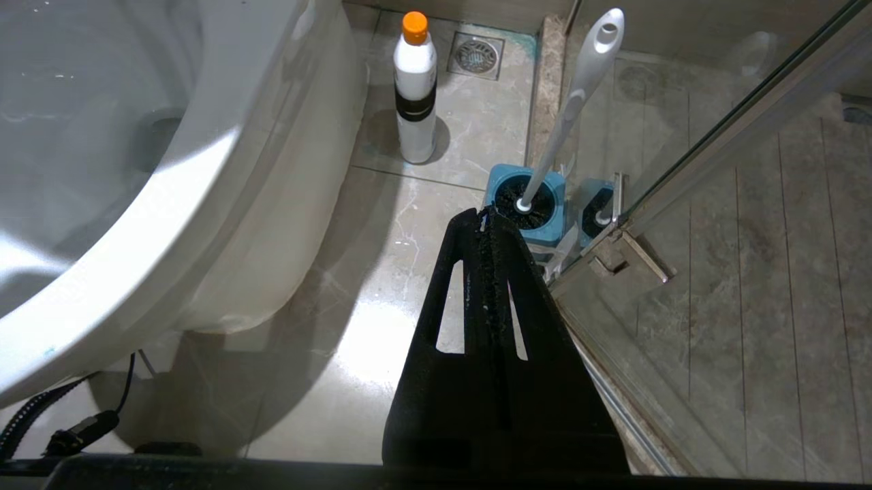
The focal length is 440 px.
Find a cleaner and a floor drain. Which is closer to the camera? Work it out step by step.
Cleaner: at (416, 50), depth ≈ 56.1 cm
Floor drain: at (477, 50), depth ≈ 86.2 cm
Compare the depths: 56.1 < 86.2
Closer: cleaner
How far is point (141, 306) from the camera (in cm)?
31.2
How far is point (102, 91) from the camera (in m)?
0.498
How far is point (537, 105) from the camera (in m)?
0.776
